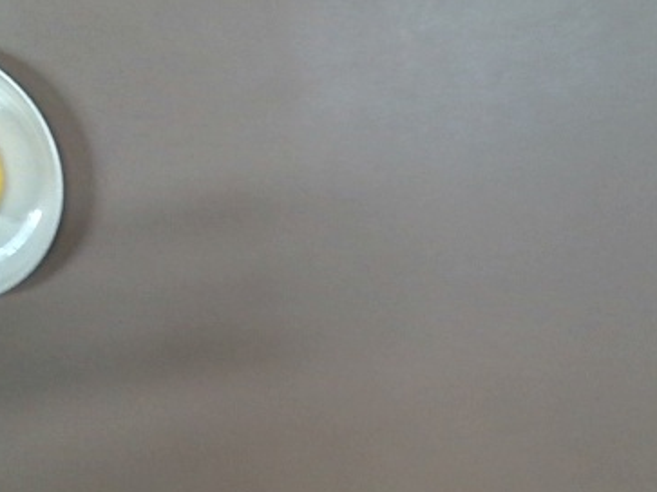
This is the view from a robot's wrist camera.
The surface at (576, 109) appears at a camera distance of 0.53m.
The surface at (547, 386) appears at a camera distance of 0.56m.
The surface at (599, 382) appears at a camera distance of 0.56m.
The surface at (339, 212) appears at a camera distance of 0.55m.
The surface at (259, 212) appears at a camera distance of 0.55m.
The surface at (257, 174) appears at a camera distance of 0.54m.
